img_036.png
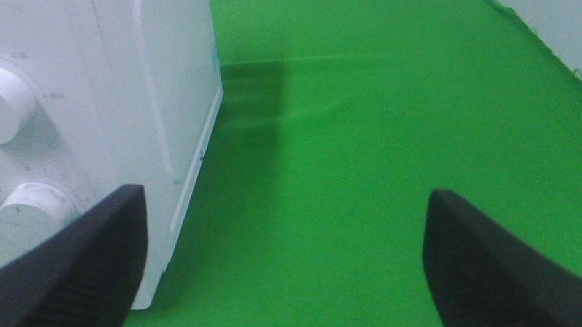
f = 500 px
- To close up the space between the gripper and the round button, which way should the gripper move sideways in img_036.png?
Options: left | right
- left
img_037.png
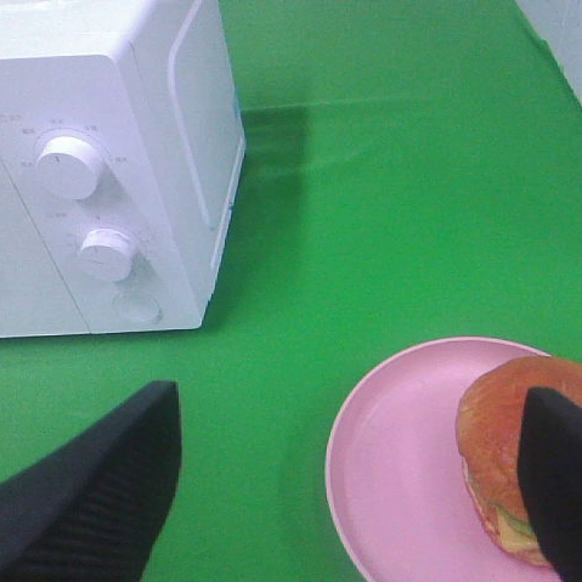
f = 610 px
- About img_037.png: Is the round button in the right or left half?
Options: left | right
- left
